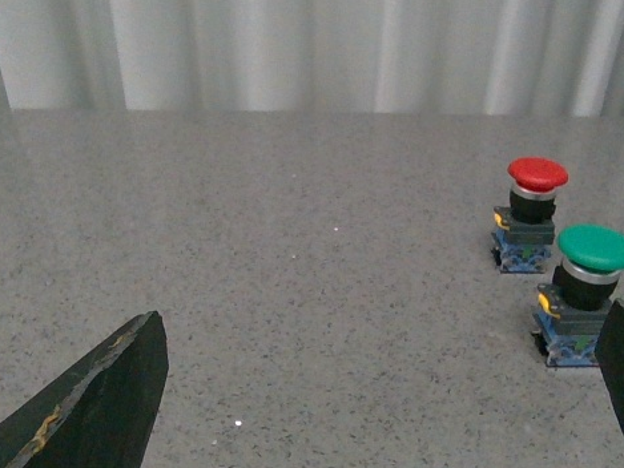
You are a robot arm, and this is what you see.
the point at (116,414) camera range (m)	0.082
the point at (451,229) camera range (m)	0.425
the red button at pixel (528,212) camera range (m)	0.352
the green button at pixel (586,291) camera range (m)	0.271
the point at (220,12) camera range (m)	0.627
